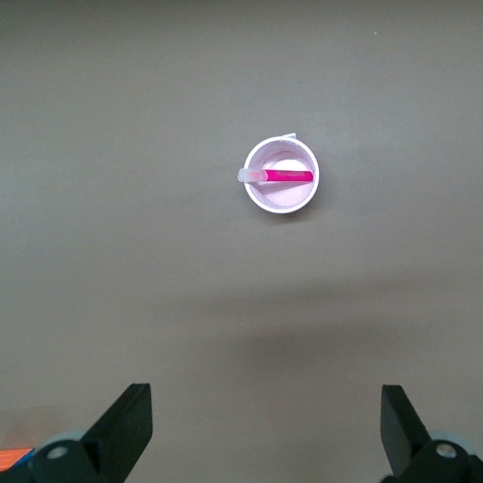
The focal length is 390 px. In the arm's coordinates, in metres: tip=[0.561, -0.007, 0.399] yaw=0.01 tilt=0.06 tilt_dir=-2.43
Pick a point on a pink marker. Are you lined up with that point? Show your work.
Pink marker: at (246, 175)
Spot straight below the gripper: (299, 252)
Gap right in the image ≈ -0.057 m
Gap up in the image ≈ 0.106 m
Image right, in the arm's axes = (cos(yaw), sin(yaw)) = (cos(0.01), sin(0.01)) = (1.000, 0.010)
Image up, in the arm's axes = (-sin(yaw), cos(yaw)) = (-0.010, 1.000)
Move = gap right × image right + gap up × image up = -0.057 × (1.000, 0.010) + 0.106 × (-0.010, 1.000) = (-0.058, 0.105) m
Target = tip + move = (0.561, -0.007) + (-0.058, 0.105) = (0.503, 0.098) m
Length of the move = √((-0.058)² + 0.105²) = 0.120 m
Lined up (within 0.02 m)? 0.120 ≥ 0.02, so no
